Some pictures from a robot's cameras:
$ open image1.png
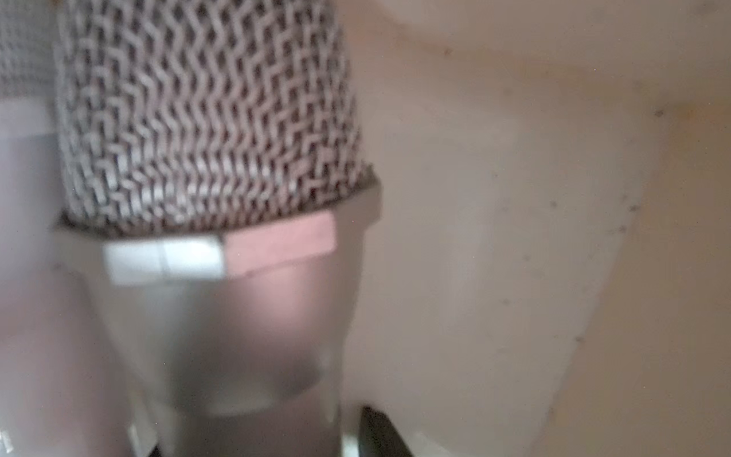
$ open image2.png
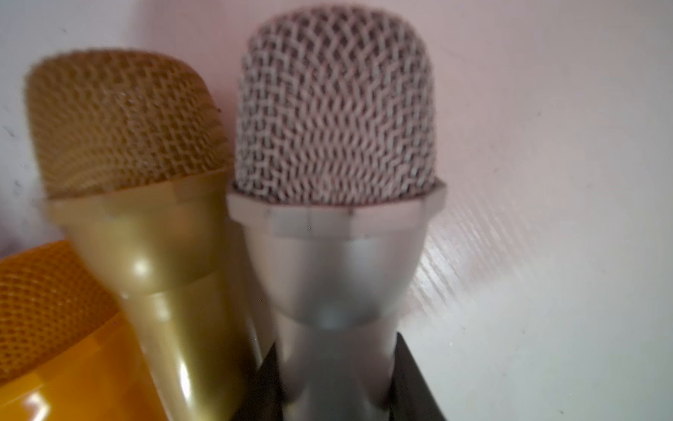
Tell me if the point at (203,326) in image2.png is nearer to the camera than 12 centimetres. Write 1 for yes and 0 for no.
1
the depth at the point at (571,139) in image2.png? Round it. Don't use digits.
Nine centimetres.
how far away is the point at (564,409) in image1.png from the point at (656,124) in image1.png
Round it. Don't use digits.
Six centimetres.
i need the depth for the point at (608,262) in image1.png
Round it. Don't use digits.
Ten centimetres.
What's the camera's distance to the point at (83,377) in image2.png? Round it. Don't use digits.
Eight centimetres.
